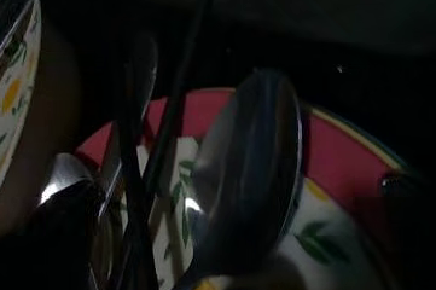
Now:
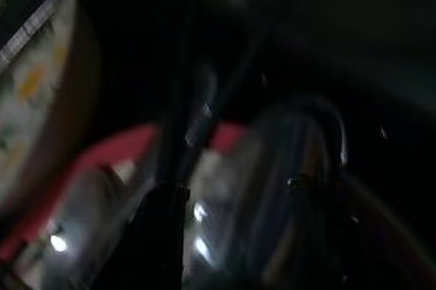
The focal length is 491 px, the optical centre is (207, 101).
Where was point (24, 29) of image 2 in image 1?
out of view
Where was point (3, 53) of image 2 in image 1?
out of view
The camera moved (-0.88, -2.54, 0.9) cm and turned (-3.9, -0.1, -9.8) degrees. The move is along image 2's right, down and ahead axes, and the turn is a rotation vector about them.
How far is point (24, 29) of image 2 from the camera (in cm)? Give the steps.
In image 1: out of view, so can't triangulate
Estimated depth ≈ 22.7 cm
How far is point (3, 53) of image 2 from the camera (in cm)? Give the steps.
In image 1: out of view, so can't triangulate
Estimated depth ≈ 23.0 cm
